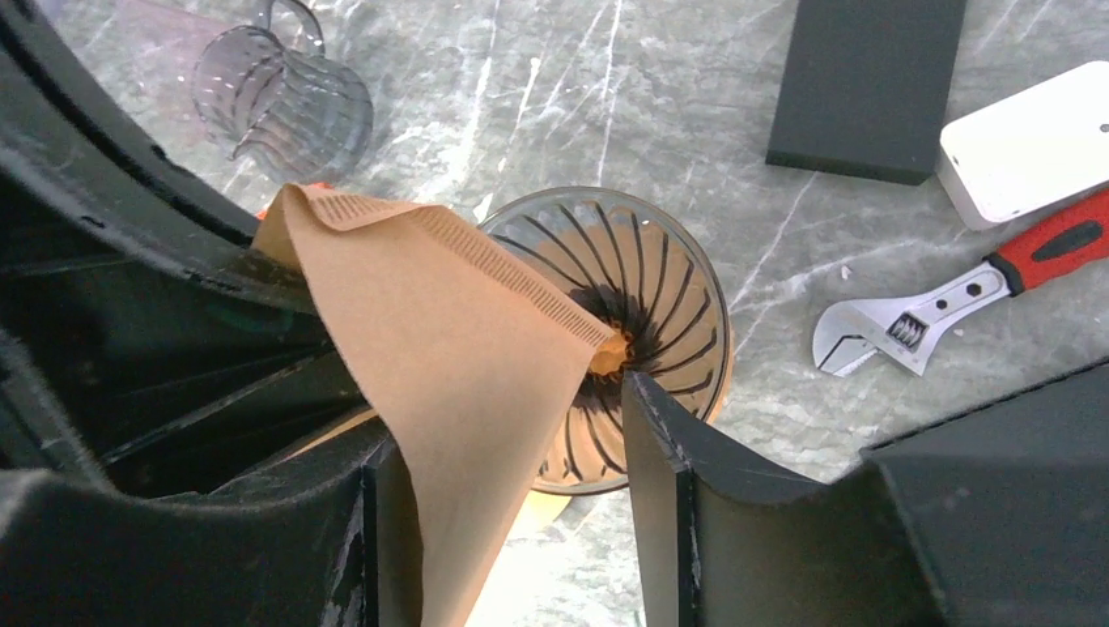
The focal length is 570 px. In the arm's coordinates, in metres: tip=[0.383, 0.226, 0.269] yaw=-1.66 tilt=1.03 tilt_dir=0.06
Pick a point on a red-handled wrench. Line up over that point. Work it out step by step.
Red-handled wrench: pixel (916, 320)
Going straight down, the gripper lands at: (542, 382)
Gap right in the picture: about 0.171 m
Gap up in the picture: about 0.042 m
Picture right, in the arm's axes = (cos(yaw), sin(yaw)) = (cos(-1.66), sin(-1.66)) = (-0.089, -0.996)
Picture up, in the arm's axes = (-sin(yaw), cos(yaw)) = (0.996, -0.089)
Move = gap right * picture right + gap up * picture up = 0.171 * (-0.089, -0.996) + 0.042 * (0.996, -0.089) = (0.027, -0.174) m
New position = tip + move = (0.383, 0.226) + (0.027, -0.174) = (0.410, 0.052) m
Distance to move = sqrt(0.027^2 + (-0.174)^2) = 0.176 m
Lined up already (within 0.02 m)? 0.176 >= 0.02, so no
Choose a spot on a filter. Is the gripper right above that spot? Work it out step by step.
Filter: pixel (446, 340)
Going straight down, the gripper lands at: (542, 382)
Gap right in the picture: about -0.013 m
Gap up in the picture: about 0.008 m
Picture right, in the arm's axes = (cos(yaw), sin(yaw)) = (cos(-1.66), sin(-1.66)) = (-0.089, -0.996)
Picture up, in the arm's axes = (-sin(yaw), cos(yaw)) = (0.996, -0.089)
Move = gap right * picture right + gap up * picture up = -0.013 * (-0.089, -0.996) + 0.008 * (0.996, -0.089) = (0.009, 0.012) m
New position = tip + move = (0.383, 0.226) + (0.009, 0.012) = (0.392, 0.238) m
Distance to move = sqrt(0.009^2 + 0.012^2) = 0.015 m
Lined up (within 0.02 m)? 0.015 < 0.02, so yes
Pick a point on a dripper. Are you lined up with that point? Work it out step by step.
Dripper: pixel (646, 320)
Going straight down, the gripper lands at: (542, 382)
Gap right in the picture: about 0.017 m
Gap up in the picture: about 0.029 m
Picture right, in the arm's axes = (cos(yaw), sin(yaw)) = (cos(-1.66), sin(-1.66)) = (-0.089, -0.996)
Picture up, in the arm's axes = (-sin(yaw), cos(yaw)) = (0.996, -0.089)
Move = gap right * picture right + gap up * picture up = 0.017 * (-0.089, -0.996) + 0.029 * (0.996, -0.089) = (0.027, -0.020) m
New position = tip + move = (0.383, 0.226) + (0.027, -0.020) = (0.410, 0.206) m
Distance to move = sqrt(0.027^2 + (-0.020)^2) = 0.034 m
Lined up (within 0.02 m)? 0.034 >= 0.02, so no
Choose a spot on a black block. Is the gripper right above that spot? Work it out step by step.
Black block: pixel (863, 85)
Going straight down, the gripper lands at: (542, 382)
Gap right in the picture: about 0.146 m
Gap up in the picture: about 0.193 m
Picture right, in the arm's axes = (cos(yaw), sin(yaw)) = (cos(-1.66), sin(-1.66)) = (-0.089, -0.996)
Picture up, in the arm's axes = (-sin(yaw), cos(yaw)) = (0.996, -0.089)
Move = gap right * picture right + gap up * picture up = 0.146 * (-0.089, -0.996) + 0.193 * (0.996, -0.089) = (0.179, -0.163) m
New position = tip + move = (0.383, 0.226) + (0.179, -0.163) = (0.562, 0.063) m
Distance to move = sqrt(0.179^2 + (-0.163)^2) = 0.242 m
Lined up (within 0.02 m)? 0.242 >= 0.02, so no
